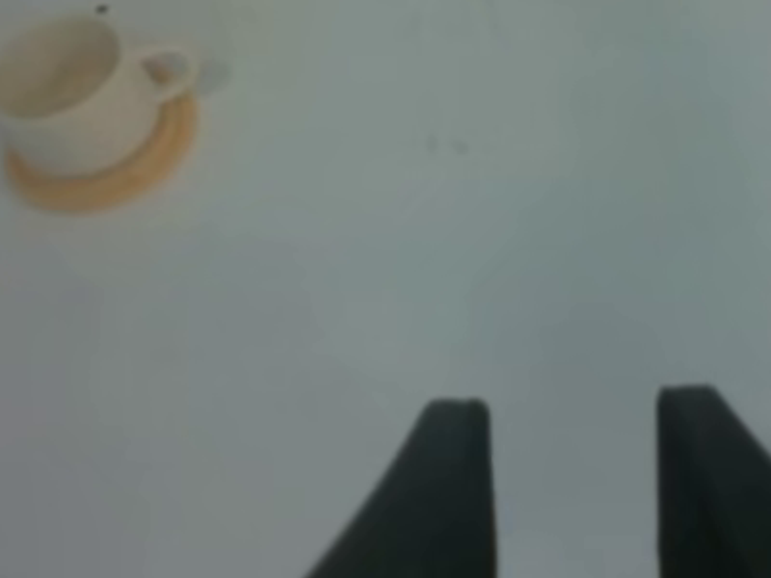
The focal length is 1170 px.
how much left or right till im lined up with the cup
A rough figure will do. Answer in a sentence. Answer: For the fingers to line up with the cup, the hand should shift 7 inches left.
Moving forward 30 inches along where it's aimed, does the hand stay short of the cup? Answer: no
